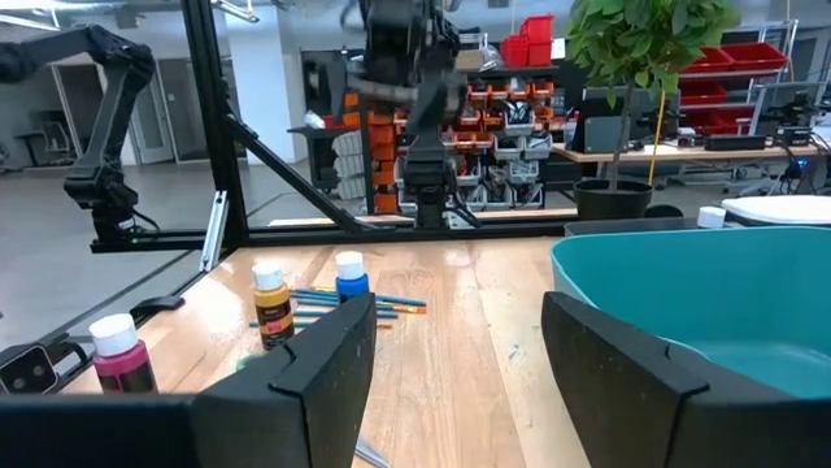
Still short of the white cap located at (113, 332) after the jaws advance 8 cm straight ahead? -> yes
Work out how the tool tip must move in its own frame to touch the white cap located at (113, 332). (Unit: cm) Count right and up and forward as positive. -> (-19.8, -9.0, 12.4)
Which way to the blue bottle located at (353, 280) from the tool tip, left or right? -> left
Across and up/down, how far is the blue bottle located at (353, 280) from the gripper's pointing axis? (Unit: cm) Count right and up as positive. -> (-7.4, -13.1)
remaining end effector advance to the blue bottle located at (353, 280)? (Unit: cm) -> 28.0
